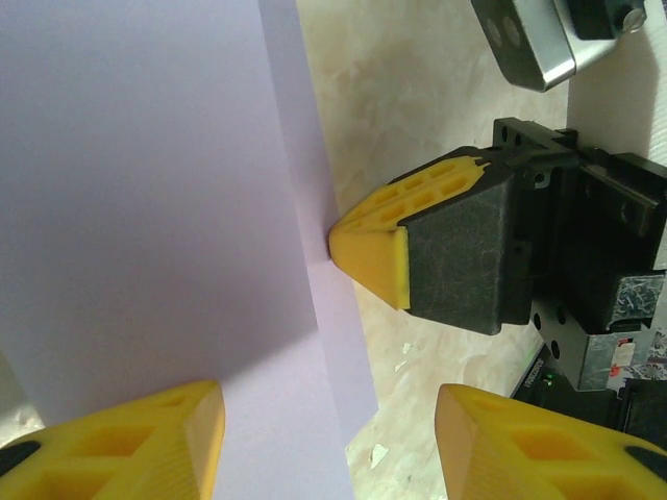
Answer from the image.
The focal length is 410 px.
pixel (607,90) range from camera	12.8 cm
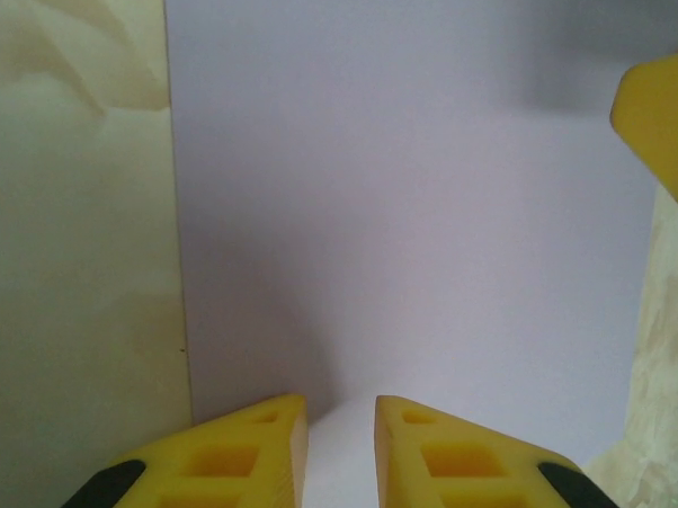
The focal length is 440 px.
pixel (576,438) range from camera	18.0 cm
